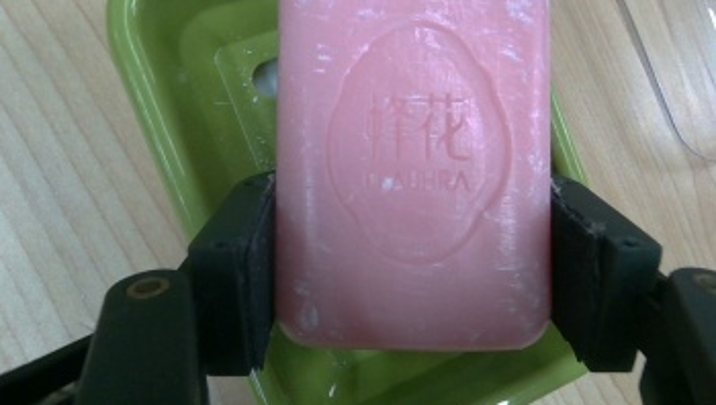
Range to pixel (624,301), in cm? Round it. ~7 cm
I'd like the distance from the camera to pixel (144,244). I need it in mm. ~124 mm
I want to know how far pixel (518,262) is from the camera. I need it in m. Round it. ~0.07 m
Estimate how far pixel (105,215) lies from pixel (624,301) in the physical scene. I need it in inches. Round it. ~5 in
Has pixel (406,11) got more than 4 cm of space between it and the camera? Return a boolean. true
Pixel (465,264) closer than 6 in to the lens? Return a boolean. true
